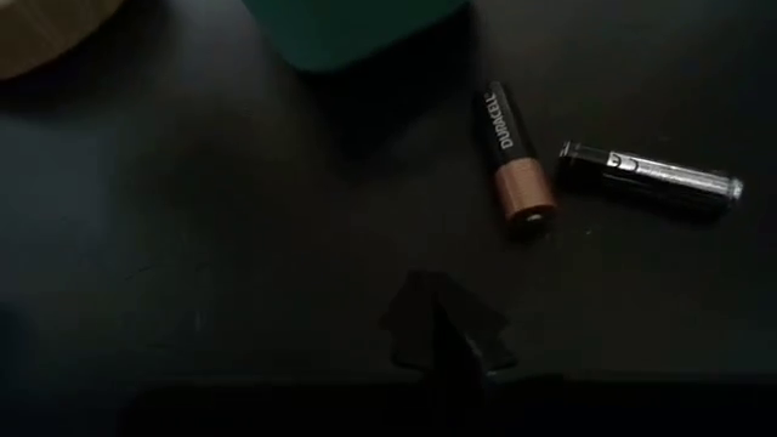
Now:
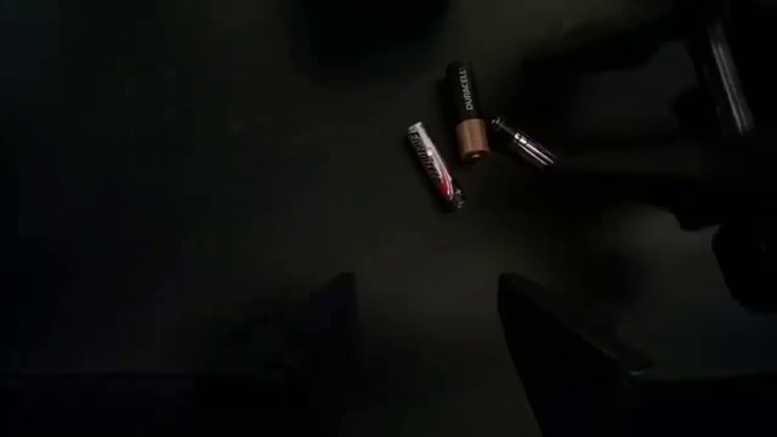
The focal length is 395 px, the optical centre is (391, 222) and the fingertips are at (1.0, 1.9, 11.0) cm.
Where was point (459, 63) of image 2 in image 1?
[486, 88]
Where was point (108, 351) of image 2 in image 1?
out of view
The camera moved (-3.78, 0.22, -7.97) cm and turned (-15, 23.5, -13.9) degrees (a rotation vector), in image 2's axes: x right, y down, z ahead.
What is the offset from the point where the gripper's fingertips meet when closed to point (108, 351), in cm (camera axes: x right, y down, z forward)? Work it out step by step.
Same point in image 1: out of view, so can't triangulate
Depth by eye ≈ 14.4 cm
Right of the camera = (x - centre x) × depth / focal length = (108 - 391) × 14.4 / 395 = -10.3 cm
Down from the camera = (y - centre y) × depth / focal length = (351 - 222) × 14.4 / 395 = 4.7 cm
From the fingertips = (right, down, depth) - fingertips = (-10.3, 4.7, 14.4) - (1.0, 1.9, 11.0) = (-11.3, 2.8, 3.4) cm
Between the fingers? no
